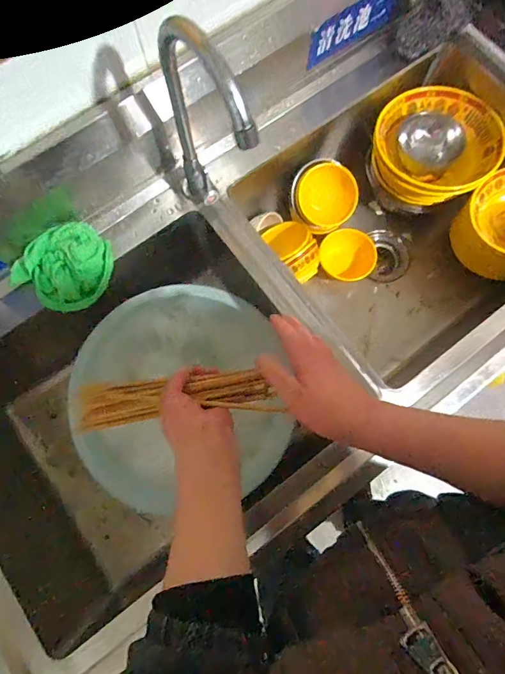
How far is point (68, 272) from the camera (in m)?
0.569
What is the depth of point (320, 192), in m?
0.748
